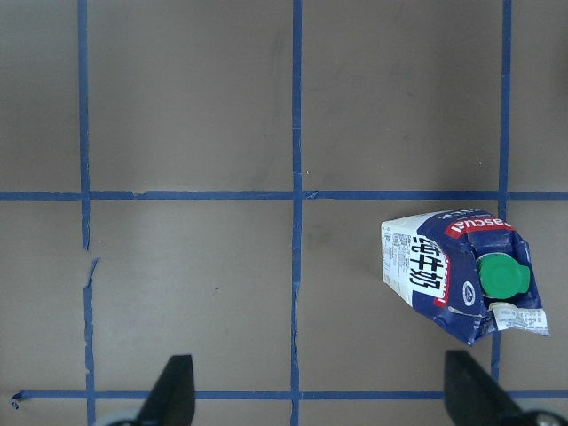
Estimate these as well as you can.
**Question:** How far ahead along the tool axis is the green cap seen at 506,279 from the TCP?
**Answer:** 13.0 cm

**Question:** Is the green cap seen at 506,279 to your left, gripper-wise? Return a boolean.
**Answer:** false

